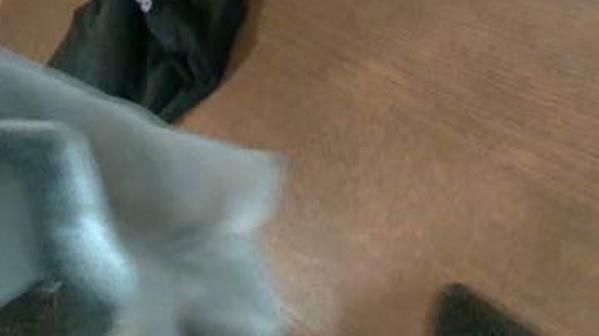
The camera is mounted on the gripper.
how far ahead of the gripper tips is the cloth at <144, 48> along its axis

0.369 metres

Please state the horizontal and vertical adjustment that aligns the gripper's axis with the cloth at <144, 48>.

Left: 0.091 metres and down: 0.070 metres

